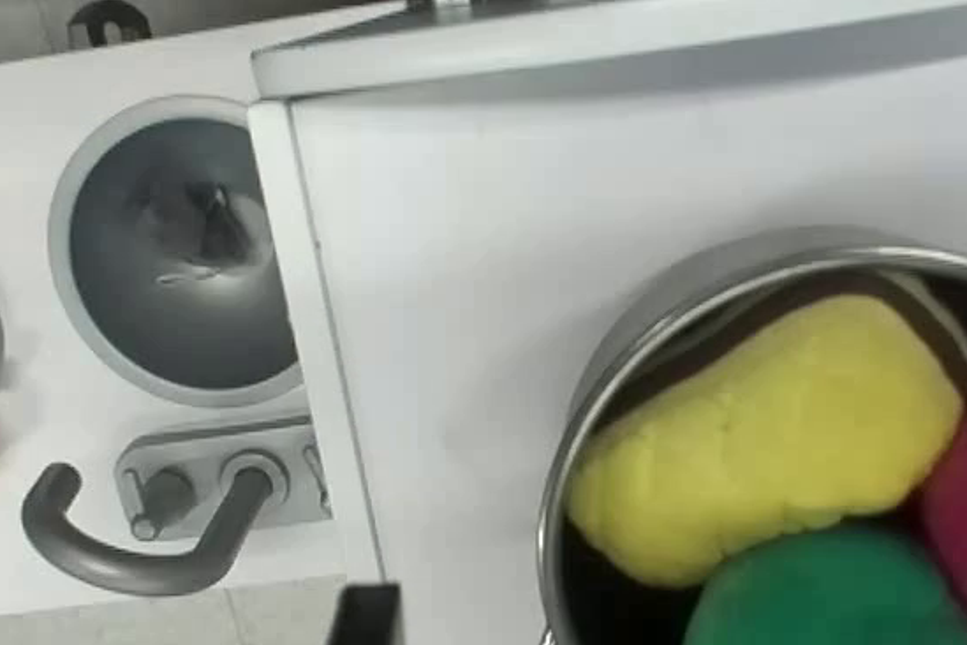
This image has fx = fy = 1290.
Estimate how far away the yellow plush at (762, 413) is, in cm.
25.0
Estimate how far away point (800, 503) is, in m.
0.249
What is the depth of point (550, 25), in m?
0.231
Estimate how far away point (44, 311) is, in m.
0.680
